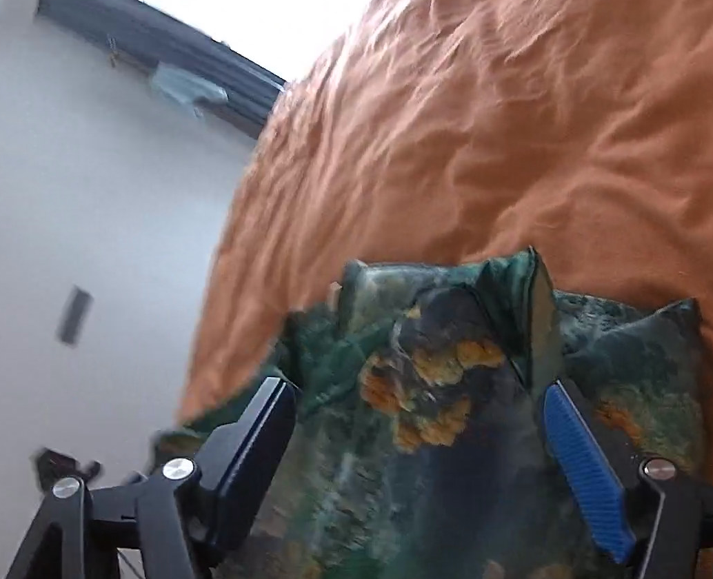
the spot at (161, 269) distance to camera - 1.96 m
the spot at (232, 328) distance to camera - 0.80 m
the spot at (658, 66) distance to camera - 0.20 m
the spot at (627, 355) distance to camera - 0.15 m
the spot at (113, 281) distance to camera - 1.78 m
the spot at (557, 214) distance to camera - 0.24 m
